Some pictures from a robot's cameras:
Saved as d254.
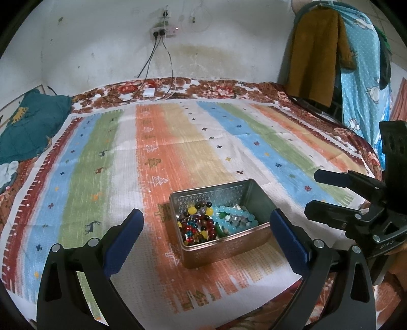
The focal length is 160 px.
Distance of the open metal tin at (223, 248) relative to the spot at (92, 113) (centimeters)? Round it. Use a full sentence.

The estimated distance from the open metal tin at (223, 248) to the spot at (92, 113) is 84 centimeters.

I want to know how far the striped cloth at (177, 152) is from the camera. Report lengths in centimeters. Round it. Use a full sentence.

Relative to the camera, the striped cloth at (177, 152) sits at a depth of 42 centimeters.

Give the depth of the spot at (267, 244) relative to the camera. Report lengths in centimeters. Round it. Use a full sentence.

Measured from the camera, the spot at (267, 244) is 22 centimeters away.

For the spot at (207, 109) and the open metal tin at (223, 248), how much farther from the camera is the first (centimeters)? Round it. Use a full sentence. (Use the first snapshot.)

How much farther the spot at (207, 109) is than the open metal tin at (223, 248) from the camera: 55 centimeters.

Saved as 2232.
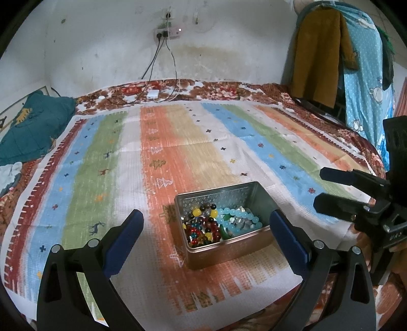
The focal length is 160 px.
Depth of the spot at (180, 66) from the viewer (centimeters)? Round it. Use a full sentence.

The spot at (180, 66) lies at roughly 95 centimeters from the camera.

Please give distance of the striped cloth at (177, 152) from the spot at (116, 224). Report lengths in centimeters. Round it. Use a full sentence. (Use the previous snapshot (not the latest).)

The estimated distance from the spot at (116, 224) to the striped cloth at (177, 152) is 25 centimeters.

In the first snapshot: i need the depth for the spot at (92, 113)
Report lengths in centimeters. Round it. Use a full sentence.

From the lens, the spot at (92, 113) is about 61 centimeters away.

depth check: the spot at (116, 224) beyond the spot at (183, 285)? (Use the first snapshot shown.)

yep

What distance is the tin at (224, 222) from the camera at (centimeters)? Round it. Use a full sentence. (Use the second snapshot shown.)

The tin at (224, 222) lies at roughly 25 centimeters from the camera.

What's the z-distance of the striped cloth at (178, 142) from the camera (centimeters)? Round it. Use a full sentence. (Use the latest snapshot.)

The striped cloth at (178, 142) has a depth from the camera of 47 centimeters.

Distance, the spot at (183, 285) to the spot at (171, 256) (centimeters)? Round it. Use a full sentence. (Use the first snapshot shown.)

Measured in 3D, the distance from the spot at (183, 285) to the spot at (171, 256) is 5 centimeters.

